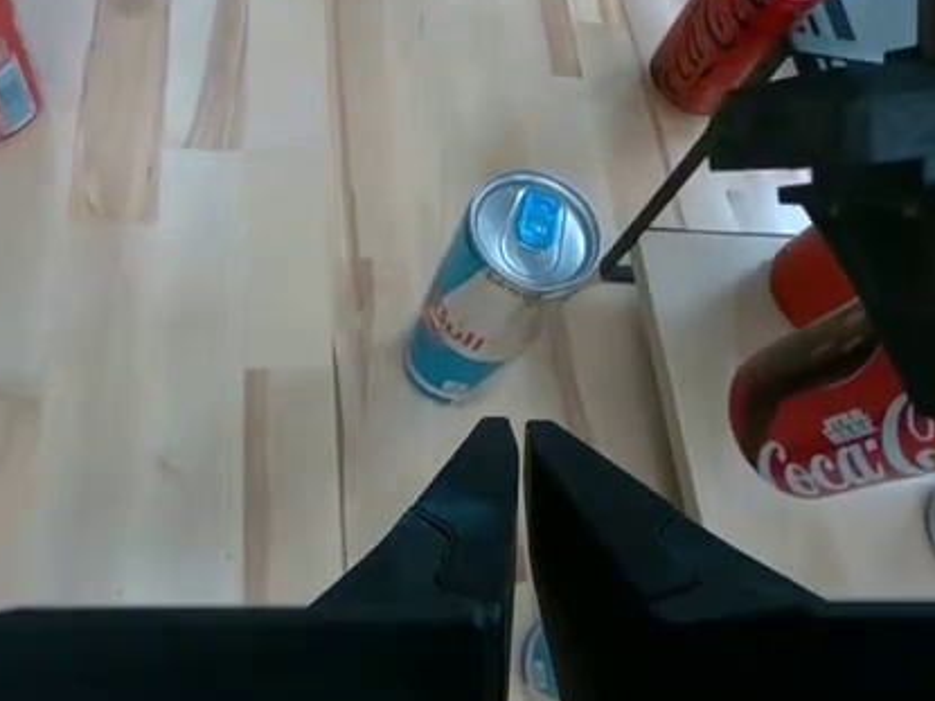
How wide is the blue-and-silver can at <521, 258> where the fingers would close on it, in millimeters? 46
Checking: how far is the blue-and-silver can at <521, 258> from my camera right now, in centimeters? 27
